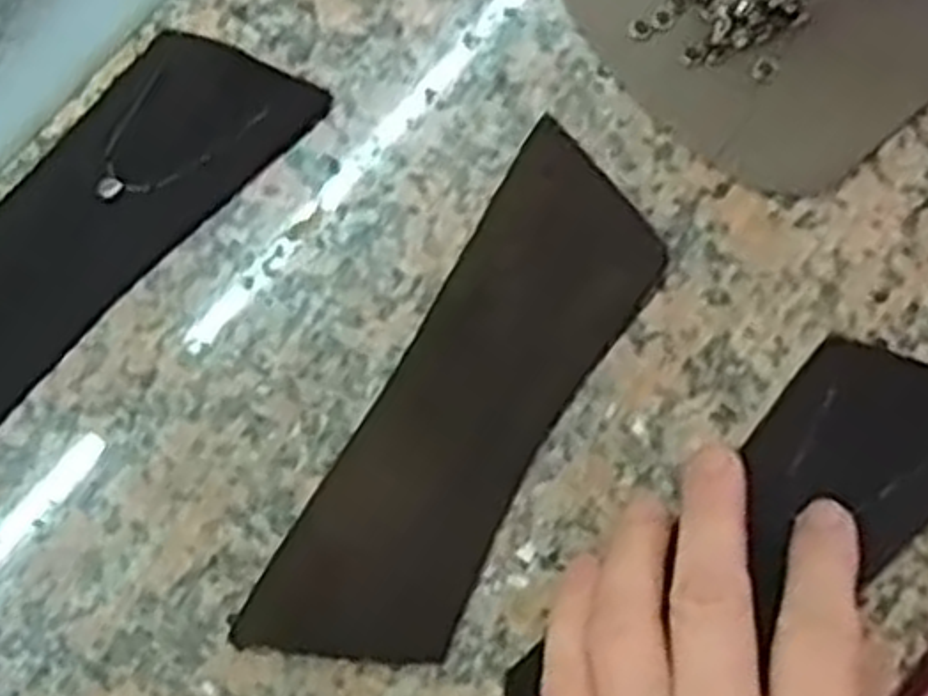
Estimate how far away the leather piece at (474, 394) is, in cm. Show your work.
Endpoints: (578, 142), (265, 653)
Physical size ≈ 17.1 cm
Size in pixels = √((578 − 265)² + (653 − 142)²) = 599 px
Focal length ≈ 1190 px
Distance from the camera = focal length × physical size / size in pixels = 1190 × 17.1 / 599 = 34.0 cm
